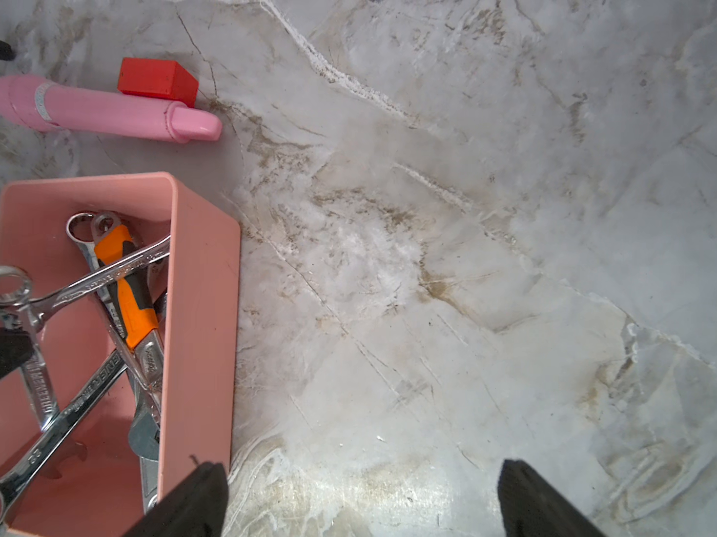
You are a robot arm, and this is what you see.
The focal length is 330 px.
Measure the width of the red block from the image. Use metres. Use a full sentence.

The red block has a width of 0.031 meters.

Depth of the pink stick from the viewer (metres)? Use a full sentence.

The depth at the pink stick is 0.288 meters.

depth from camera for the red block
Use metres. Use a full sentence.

Measured from the camera, the red block is 0.282 meters away.

